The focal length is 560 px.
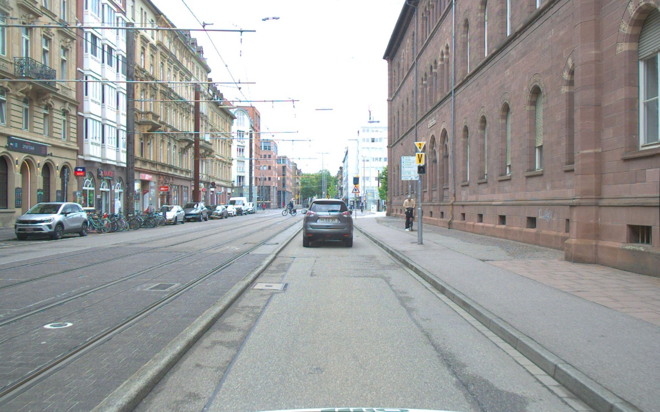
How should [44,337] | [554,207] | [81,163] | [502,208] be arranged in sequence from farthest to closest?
[81,163] → [502,208] → [554,207] → [44,337]

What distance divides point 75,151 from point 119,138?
7099mm

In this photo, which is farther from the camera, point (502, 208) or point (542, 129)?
point (502, 208)

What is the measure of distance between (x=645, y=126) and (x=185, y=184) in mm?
57718

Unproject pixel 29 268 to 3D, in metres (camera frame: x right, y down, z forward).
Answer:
(-6.98, 1.43, 12.64)

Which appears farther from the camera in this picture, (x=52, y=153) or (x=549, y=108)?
(x=52, y=153)

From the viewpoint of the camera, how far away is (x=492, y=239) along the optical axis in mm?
20899

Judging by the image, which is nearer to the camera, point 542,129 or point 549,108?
point 549,108

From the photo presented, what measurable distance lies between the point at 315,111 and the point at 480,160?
29.2 metres

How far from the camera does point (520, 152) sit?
794 inches

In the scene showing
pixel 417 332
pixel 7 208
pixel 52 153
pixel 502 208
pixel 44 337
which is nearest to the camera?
pixel 44 337

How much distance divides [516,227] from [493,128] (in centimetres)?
510

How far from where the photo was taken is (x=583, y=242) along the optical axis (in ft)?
42.4

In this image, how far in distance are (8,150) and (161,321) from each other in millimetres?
26700

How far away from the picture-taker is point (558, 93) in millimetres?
16842

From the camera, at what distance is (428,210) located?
37.6 metres

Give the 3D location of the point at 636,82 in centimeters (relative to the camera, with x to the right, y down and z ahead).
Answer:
(641, -243, 1183)

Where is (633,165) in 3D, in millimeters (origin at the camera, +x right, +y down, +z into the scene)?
(6252, -746, 11666)

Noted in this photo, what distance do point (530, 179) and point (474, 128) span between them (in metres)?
7.59

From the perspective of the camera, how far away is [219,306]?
313 inches

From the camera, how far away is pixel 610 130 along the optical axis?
1255cm

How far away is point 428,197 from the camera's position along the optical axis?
126 feet

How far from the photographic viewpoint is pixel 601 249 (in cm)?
1259
